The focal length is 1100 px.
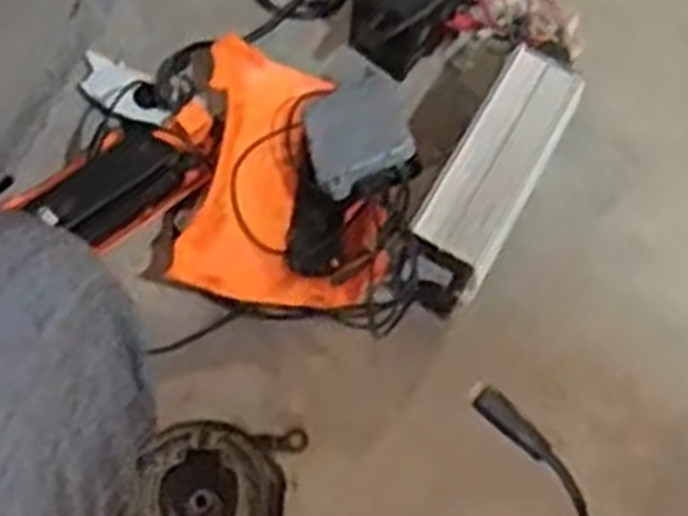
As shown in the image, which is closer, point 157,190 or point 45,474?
point 45,474

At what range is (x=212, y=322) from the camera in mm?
942

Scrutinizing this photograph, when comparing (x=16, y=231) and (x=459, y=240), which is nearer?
(x=16, y=231)

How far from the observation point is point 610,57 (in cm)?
105.1

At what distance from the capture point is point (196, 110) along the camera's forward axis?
963 mm

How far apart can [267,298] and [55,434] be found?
1.814 feet

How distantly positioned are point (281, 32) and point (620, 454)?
1.605ft

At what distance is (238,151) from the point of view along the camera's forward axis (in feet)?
3.170

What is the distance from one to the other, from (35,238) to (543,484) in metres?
0.624

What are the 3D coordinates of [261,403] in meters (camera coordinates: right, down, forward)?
(-0.068, 0.120, 0.922)

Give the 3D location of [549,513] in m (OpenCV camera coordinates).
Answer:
(0.168, 0.208, 0.921)

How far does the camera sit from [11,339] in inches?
14.88

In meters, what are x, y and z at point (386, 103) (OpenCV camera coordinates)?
(0.037, -0.133, 0.936)

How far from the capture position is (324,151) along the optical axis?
35.93 inches

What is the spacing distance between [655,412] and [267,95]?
43.2cm

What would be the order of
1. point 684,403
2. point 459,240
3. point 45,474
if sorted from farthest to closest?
1. point 684,403
2. point 459,240
3. point 45,474

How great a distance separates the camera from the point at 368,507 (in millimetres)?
899

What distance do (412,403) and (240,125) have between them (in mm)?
276

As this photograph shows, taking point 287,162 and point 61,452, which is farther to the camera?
point 287,162

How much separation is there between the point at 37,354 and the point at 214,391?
0.551 meters

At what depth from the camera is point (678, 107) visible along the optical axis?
3.408 feet

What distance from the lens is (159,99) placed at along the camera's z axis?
990mm

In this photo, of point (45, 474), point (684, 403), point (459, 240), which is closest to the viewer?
point (45, 474)
